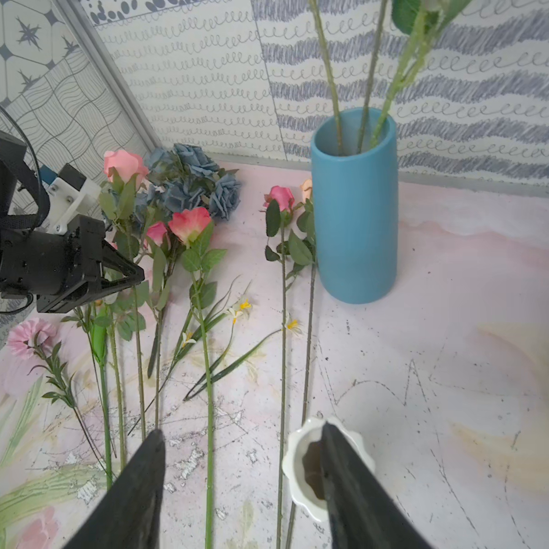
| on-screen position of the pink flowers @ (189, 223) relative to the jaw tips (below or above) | above |
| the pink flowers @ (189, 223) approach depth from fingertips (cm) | 42.9 |
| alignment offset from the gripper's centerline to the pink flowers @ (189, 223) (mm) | left: 86; down: 79 |
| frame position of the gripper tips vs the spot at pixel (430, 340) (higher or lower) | lower |
